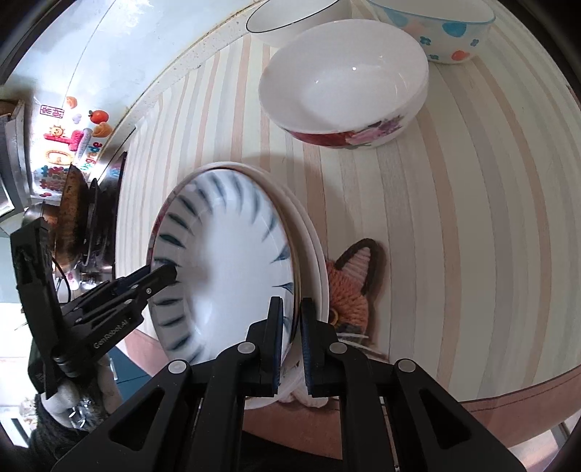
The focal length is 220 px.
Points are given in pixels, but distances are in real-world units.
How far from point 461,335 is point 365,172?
0.128 metres

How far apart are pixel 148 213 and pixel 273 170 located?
22.7 cm

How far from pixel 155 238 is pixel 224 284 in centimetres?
8.9

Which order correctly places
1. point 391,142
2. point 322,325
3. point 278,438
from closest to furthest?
point 322,325, point 391,142, point 278,438

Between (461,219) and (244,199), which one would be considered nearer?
(461,219)

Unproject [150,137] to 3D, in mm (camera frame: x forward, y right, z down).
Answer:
(320, -254, -201)

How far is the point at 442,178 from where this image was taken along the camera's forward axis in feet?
0.380

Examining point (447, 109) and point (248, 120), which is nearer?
point (447, 109)

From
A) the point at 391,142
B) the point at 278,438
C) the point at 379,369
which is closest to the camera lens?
the point at 379,369

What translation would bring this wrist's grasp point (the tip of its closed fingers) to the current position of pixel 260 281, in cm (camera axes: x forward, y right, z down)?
(2.2, -2.0, -1.3)

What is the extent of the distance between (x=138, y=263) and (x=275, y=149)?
28.4 cm

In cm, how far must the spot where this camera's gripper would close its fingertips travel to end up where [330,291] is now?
3.4

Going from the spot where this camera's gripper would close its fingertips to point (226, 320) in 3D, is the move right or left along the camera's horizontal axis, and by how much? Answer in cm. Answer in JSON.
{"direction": "left", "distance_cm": 5.1}

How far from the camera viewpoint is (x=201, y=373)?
6.7 centimetres

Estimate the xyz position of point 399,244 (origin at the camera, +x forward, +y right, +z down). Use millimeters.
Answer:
(130, 70, -1)

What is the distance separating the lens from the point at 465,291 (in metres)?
0.105

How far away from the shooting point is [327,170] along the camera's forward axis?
0.156m

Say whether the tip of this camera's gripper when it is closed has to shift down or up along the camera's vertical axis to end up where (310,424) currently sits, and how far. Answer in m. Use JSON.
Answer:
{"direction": "down", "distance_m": 0.118}

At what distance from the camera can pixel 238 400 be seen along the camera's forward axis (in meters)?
0.054

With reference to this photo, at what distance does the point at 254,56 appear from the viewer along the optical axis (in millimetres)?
204

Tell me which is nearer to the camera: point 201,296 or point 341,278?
point 341,278

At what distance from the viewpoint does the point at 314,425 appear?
147 millimetres

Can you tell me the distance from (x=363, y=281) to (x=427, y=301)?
0.148 feet

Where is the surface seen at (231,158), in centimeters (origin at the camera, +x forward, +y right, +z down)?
(20.5, -5.6, -8.7)

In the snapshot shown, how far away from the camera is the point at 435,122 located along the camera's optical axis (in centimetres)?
11.6

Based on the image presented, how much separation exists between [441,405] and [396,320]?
0.285 ft

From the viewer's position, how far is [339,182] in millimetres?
151
